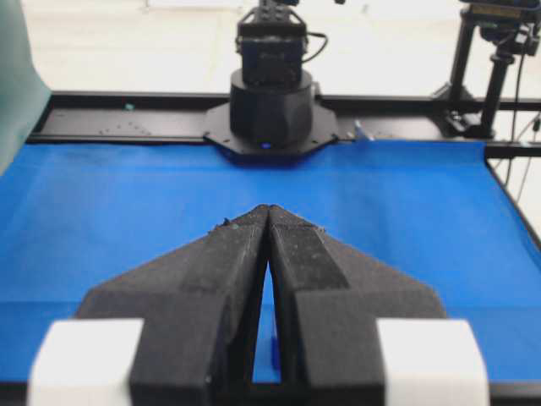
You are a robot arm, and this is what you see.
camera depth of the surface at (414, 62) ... 2.595m
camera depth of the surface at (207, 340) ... 0.083m
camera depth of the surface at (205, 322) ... 0.087m
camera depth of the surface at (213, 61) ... 2.792m
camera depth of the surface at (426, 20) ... 3.188m
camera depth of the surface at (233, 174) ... 0.754m
